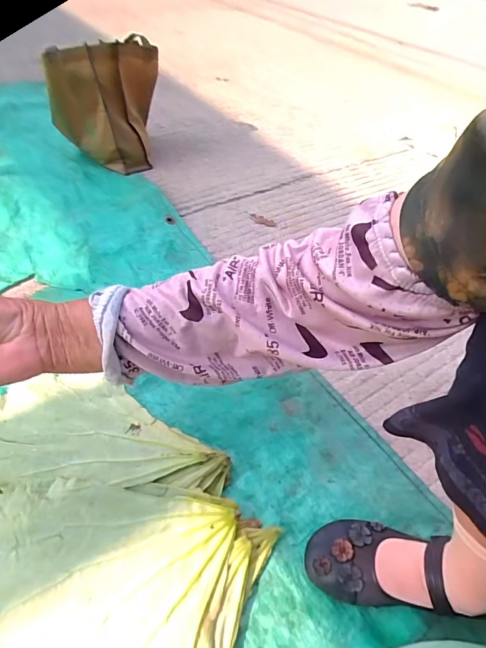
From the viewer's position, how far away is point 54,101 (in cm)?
98.0

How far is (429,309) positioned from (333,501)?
0.378 metres

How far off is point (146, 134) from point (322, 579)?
1.128m

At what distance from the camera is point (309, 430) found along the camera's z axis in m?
0.586

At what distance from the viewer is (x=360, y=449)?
0.572 metres

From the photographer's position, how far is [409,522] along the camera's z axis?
50.6cm

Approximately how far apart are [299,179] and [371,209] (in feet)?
3.122

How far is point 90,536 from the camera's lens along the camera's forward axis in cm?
44.0

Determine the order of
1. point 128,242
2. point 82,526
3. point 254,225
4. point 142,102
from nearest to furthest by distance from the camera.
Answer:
point 82,526 < point 128,242 < point 254,225 < point 142,102

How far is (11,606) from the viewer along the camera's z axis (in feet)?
1.272

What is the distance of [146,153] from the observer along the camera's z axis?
1.108 metres

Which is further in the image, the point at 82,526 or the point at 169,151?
the point at 169,151

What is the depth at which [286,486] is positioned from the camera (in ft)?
1.738

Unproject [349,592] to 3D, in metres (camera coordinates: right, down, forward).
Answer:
(0.115, 0.290, 0.426)

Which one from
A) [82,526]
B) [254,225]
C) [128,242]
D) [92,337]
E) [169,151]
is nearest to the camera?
[92,337]

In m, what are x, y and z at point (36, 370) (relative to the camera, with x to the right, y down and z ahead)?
(-0.170, 0.038, 0.324)

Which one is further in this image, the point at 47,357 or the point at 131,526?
the point at 131,526

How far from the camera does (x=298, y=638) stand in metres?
0.421

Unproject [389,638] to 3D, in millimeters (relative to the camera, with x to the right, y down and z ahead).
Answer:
(159, 341, 427)

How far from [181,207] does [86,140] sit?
333 millimetres

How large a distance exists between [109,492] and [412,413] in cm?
36.8

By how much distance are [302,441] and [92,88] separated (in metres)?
0.949
